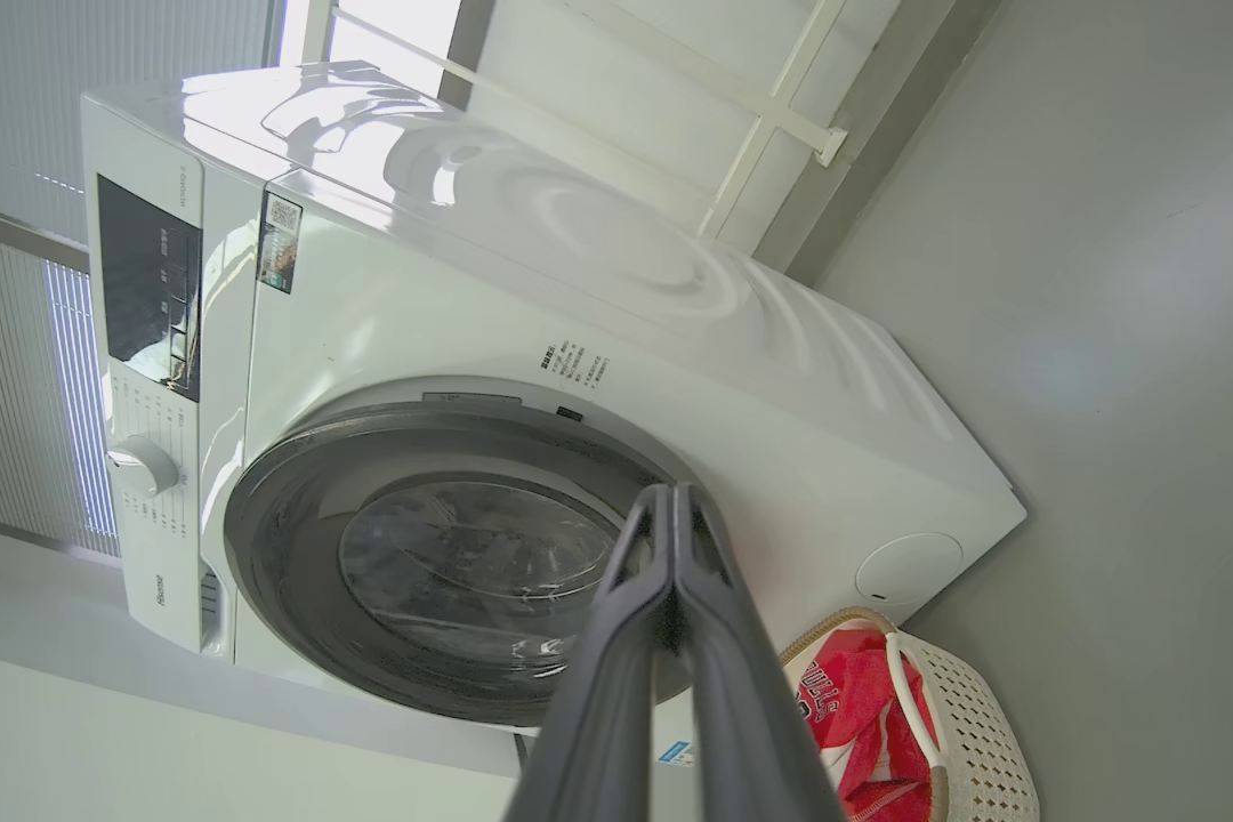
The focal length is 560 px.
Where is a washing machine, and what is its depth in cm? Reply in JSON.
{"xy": [429, 349], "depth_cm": 46.9}
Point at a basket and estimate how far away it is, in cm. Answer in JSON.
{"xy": [982, 789], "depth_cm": 44.5}
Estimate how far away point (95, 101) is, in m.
0.391
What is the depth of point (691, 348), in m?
0.511
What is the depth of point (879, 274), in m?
1.084
